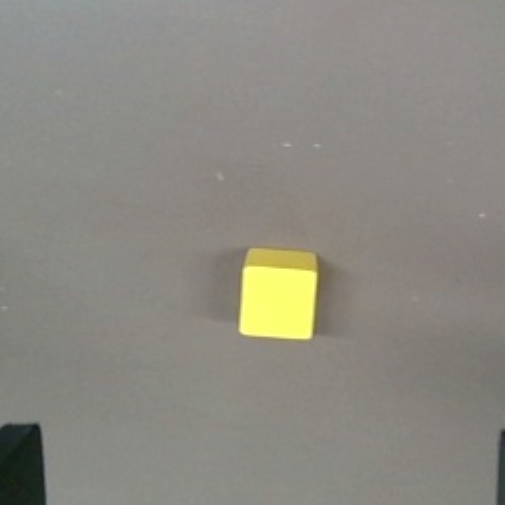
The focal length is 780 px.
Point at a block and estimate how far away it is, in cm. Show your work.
Pixel: (277, 289)
Edge pixels: (275, 338), (282, 250)
Span in pixels = sqrt((282 - 275)**2 + (338 - 250)**2) = 88 px
Actual span ~ 6.2 cm
Distance = focal length * actual span / span in pixels = 780 * 6.2 / 88 = 55.0 cm
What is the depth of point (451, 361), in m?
0.590
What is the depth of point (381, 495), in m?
0.608
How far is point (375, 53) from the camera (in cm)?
55.5
